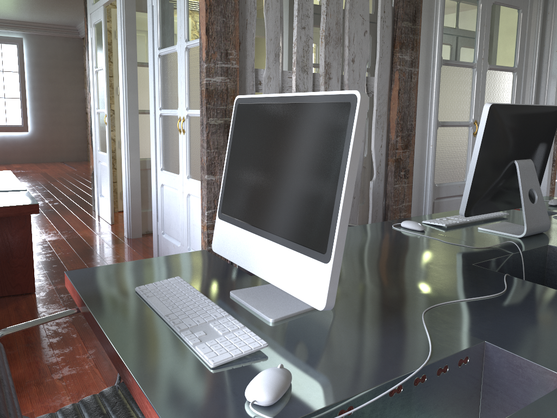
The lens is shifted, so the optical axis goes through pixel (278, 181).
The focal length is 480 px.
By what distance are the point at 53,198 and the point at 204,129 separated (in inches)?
193

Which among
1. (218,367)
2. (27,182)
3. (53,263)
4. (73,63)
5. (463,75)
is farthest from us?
(73,63)

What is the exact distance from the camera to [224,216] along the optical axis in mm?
1251

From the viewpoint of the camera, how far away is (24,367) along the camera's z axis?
2215 mm

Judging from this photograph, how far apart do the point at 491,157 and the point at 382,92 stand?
131 cm

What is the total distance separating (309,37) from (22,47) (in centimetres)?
968

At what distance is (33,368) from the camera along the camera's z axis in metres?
2.21

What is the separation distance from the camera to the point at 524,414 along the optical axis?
72 cm

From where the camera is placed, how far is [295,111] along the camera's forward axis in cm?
104

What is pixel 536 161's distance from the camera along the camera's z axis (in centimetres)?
188

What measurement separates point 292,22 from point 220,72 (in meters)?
2.13

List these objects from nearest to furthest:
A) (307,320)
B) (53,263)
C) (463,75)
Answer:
(307,320) → (463,75) → (53,263)

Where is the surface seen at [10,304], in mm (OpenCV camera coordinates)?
(-1629, 744, 2928)

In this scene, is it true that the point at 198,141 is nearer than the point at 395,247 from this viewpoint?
No

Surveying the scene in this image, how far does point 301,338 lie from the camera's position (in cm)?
95

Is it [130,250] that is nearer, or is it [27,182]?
[130,250]

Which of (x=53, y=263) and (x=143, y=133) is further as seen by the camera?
(x=143, y=133)

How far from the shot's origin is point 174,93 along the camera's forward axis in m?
3.34

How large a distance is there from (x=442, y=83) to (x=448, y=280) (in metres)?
2.26

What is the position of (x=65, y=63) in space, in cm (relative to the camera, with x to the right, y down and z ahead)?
(-478, -266, 1080)

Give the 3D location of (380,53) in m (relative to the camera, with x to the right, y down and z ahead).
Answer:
(0.61, -0.77, 2.88)

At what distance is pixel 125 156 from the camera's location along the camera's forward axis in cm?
437

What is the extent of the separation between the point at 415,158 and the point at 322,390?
2516mm
